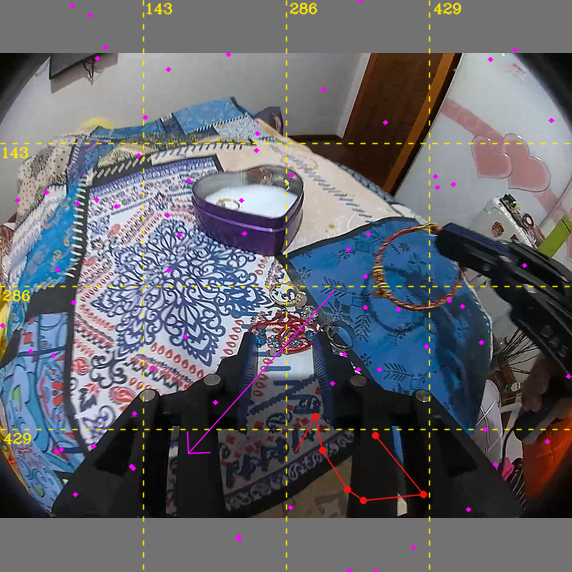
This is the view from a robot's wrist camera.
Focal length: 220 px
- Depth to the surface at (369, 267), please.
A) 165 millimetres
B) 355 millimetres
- A
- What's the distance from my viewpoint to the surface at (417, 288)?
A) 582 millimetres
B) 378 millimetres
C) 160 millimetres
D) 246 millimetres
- C
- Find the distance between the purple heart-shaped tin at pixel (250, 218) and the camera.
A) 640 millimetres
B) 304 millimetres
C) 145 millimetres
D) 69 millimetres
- C
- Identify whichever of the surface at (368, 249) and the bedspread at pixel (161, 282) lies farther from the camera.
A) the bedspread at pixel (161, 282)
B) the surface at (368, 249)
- B
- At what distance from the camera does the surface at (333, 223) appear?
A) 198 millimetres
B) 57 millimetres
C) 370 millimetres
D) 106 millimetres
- A
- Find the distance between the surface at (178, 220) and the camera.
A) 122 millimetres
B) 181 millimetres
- B
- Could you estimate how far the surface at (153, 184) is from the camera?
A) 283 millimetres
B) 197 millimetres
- B
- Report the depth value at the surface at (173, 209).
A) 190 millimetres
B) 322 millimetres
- A
